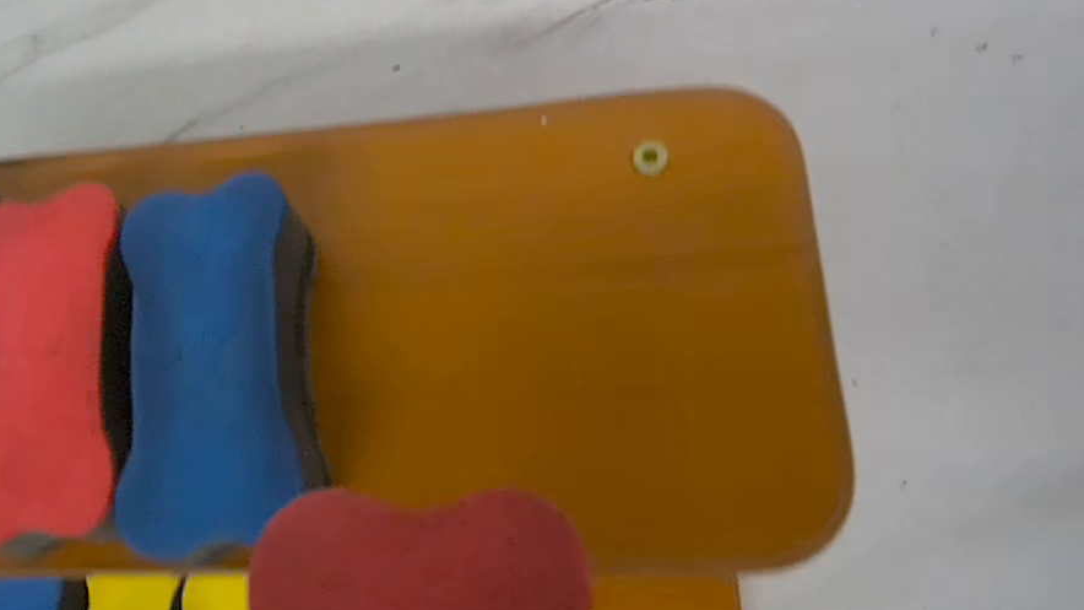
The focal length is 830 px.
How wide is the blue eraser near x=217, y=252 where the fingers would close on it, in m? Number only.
0.034
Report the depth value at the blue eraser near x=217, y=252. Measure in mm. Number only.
170
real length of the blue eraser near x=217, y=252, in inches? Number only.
2.7
